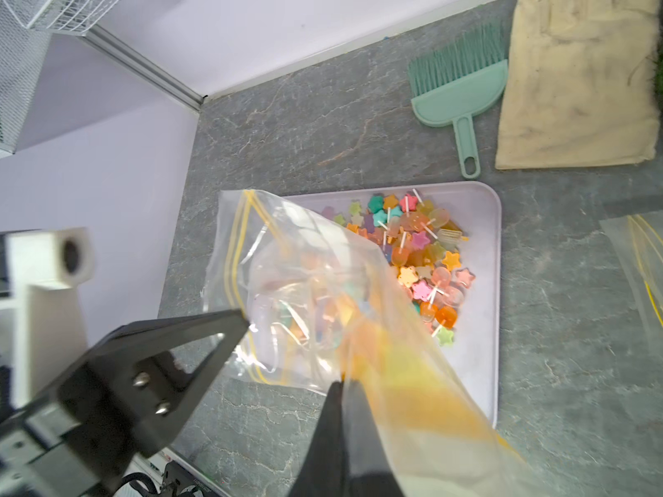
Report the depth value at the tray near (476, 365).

0.302m

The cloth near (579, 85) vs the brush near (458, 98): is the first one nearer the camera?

Yes

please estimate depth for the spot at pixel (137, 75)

0.628m

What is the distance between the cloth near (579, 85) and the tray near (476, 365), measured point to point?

0.307m

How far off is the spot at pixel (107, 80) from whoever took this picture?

0.586m

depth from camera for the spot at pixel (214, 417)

0.502m

